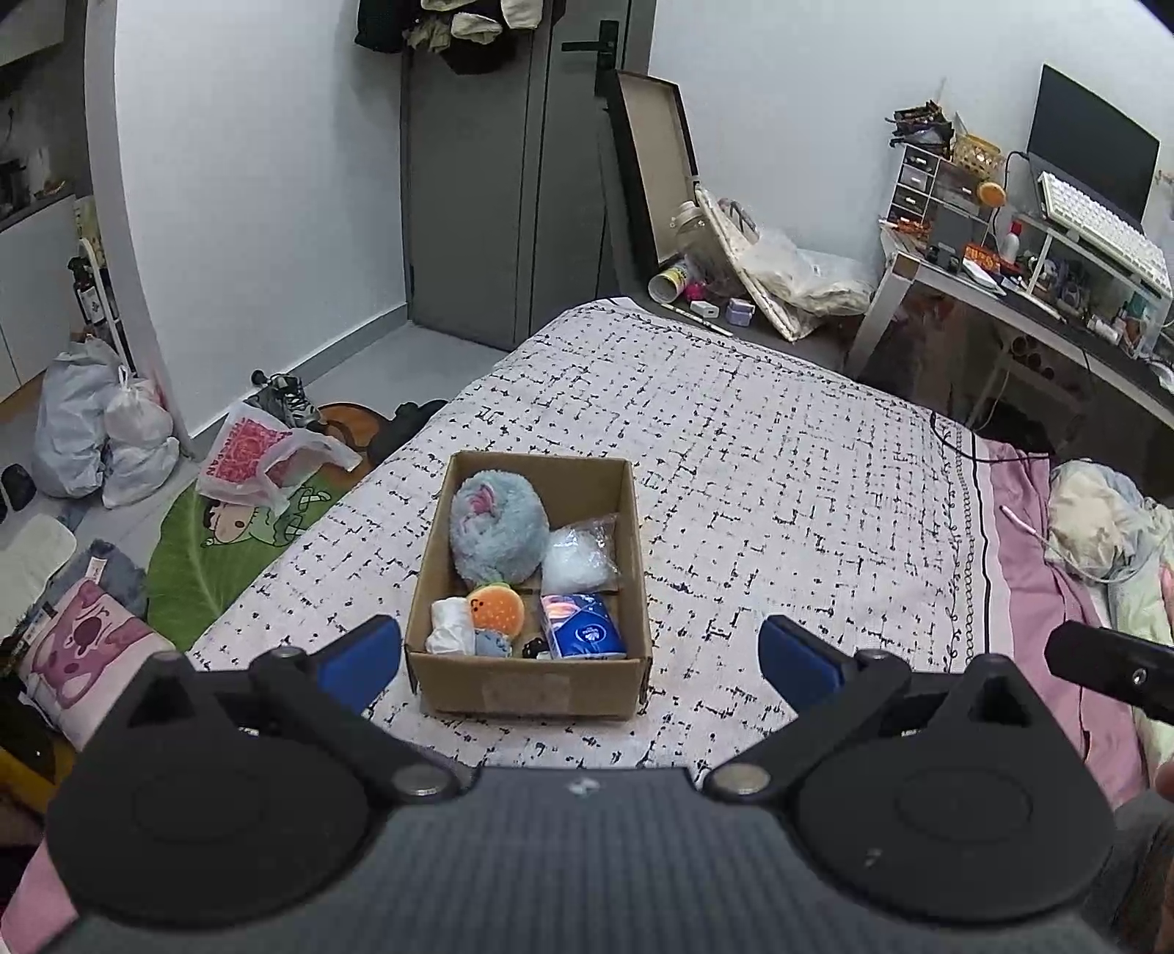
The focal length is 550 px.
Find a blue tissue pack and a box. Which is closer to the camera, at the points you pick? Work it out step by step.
Blue tissue pack: pixel (577, 624), depth ≈ 40.4 cm
Box: pixel (577, 488), depth ≈ 47.9 cm
Depths: 40.4 < 47.9
Answer: blue tissue pack
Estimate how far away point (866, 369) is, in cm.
103.3
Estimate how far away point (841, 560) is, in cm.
49.9
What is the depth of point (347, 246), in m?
1.416
